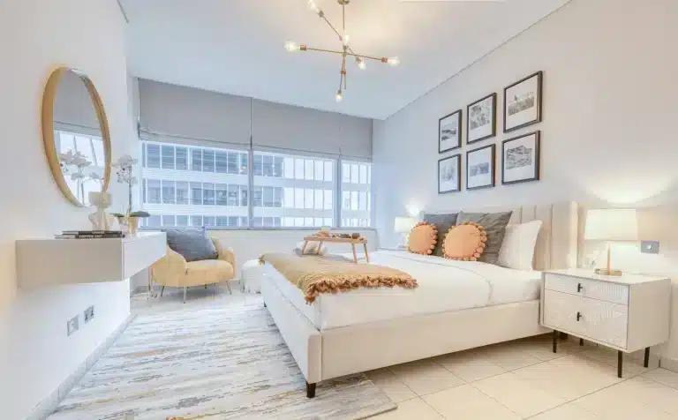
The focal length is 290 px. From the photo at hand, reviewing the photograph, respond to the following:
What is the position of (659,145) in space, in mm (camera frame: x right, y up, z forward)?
(2180, 442, 1979)

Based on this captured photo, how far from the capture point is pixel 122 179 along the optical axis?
7.35 ft

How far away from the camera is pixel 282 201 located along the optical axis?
519 cm

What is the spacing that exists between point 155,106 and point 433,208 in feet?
14.0

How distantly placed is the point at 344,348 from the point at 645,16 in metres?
3.04

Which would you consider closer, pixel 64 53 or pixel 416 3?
pixel 64 53

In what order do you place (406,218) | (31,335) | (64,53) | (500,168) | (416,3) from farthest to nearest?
(406,218), (500,168), (416,3), (64,53), (31,335)

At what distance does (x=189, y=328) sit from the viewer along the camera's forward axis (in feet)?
8.64

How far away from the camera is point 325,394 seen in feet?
5.39

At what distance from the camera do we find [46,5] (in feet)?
5.12

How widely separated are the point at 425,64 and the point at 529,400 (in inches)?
133

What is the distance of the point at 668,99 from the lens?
1936 millimetres

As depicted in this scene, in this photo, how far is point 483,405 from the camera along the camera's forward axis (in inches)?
62.1

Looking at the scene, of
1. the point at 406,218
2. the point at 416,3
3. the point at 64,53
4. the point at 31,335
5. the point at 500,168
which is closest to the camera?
the point at 31,335

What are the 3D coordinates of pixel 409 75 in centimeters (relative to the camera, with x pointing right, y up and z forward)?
(90, 174, 375)

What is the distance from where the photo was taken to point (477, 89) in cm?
338

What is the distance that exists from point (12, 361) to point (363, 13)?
322 cm

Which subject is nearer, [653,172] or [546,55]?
[653,172]

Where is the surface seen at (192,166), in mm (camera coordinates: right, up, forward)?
(-2316, 693, 4605)

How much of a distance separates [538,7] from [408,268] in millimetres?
2537

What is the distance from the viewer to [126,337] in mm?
2430

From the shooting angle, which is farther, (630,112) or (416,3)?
(416,3)

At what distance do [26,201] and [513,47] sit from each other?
13.0 ft
